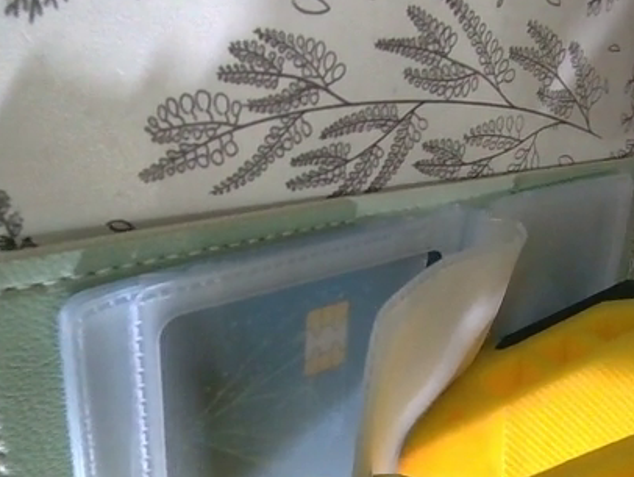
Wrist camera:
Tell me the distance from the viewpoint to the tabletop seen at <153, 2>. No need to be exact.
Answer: 7 centimetres
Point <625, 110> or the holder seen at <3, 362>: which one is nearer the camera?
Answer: the holder seen at <3, 362>
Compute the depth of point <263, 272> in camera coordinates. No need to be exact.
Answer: 9 centimetres
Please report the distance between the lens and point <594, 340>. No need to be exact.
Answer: 12 centimetres
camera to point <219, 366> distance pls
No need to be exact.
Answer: 9 centimetres
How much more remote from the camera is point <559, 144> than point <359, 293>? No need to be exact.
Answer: 3 centimetres
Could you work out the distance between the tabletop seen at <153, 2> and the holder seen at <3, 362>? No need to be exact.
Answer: 5 centimetres
